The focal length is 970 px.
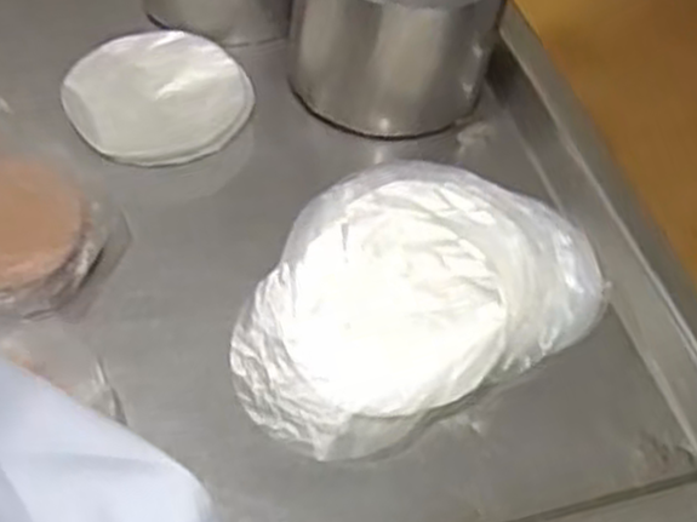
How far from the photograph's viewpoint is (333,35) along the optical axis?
0.643 meters

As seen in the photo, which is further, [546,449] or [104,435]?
[546,449]

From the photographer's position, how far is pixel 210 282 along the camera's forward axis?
575mm

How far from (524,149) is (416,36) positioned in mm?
116

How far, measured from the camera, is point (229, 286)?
56.9 cm

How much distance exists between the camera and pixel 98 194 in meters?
0.575

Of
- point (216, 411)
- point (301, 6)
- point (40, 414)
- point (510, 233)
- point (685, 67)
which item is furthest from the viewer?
point (685, 67)

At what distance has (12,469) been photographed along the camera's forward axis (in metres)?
0.267

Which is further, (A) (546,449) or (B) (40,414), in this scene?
(A) (546,449)

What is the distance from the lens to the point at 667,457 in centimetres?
52.4

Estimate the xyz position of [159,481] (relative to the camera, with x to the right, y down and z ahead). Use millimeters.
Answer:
(-57, 67, 286)

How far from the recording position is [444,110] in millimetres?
704

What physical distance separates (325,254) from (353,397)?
0.296 ft

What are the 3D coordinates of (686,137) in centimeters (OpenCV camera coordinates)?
(60.4, -21.9, 180.2)

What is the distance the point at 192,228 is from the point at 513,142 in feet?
0.743

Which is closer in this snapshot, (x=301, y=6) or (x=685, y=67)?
(x=301, y=6)

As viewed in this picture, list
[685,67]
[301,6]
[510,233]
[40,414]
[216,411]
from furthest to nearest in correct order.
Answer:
[685,67], [301,6], [510,233], [216,411], [40,414]

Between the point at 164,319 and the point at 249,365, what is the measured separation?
0.196 feet

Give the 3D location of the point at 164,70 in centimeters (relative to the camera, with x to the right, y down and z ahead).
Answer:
(-13.0, -13.3, 68.0)

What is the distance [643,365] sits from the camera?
22.31 inches

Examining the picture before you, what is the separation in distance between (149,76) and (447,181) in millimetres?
226

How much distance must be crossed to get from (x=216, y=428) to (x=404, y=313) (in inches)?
4.87

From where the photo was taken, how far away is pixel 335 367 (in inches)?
21.39
